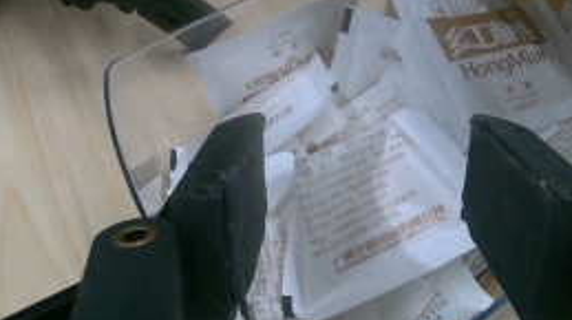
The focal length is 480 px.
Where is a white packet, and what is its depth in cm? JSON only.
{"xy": [248, 60], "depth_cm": 17.3}
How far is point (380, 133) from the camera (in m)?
0.14
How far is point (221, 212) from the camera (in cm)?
7.0
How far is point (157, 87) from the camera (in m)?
0.17
